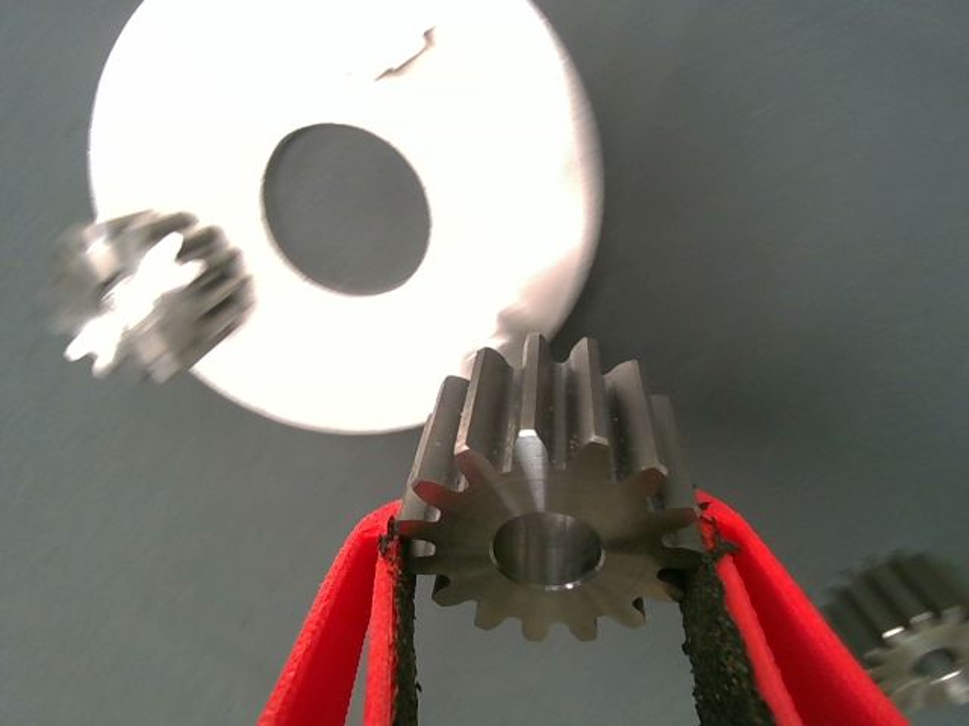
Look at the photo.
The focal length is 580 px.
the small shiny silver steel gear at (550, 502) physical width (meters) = 0.040
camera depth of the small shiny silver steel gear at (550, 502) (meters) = 0.076
